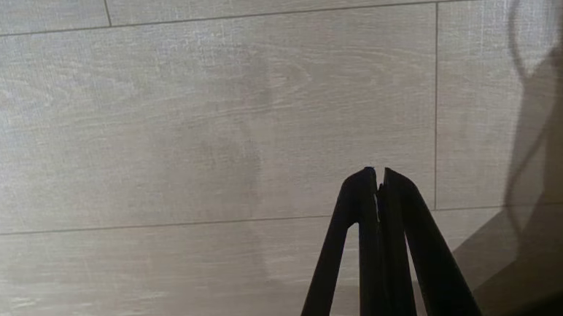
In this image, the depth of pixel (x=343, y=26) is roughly 16.8 inches.
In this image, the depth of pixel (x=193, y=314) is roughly 21.3 inches.
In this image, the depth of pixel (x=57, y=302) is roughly 22.1 inches.
